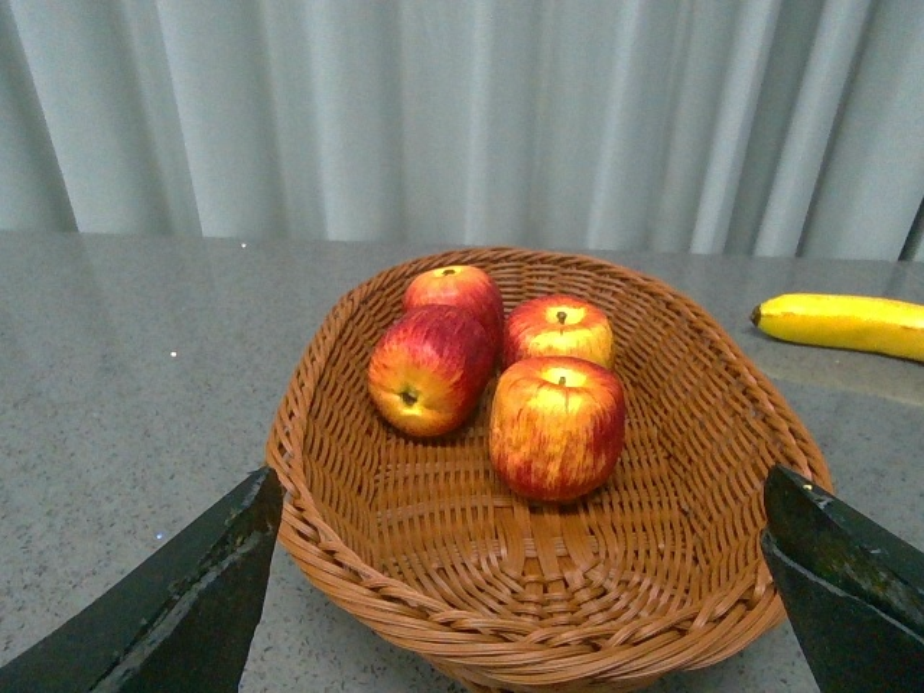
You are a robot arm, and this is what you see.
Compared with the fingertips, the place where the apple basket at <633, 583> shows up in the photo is lower.
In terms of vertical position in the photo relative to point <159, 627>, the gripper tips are further up.
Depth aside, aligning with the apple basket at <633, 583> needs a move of 65 mm right and 138 mm down.
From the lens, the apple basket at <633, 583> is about 245 mm away.
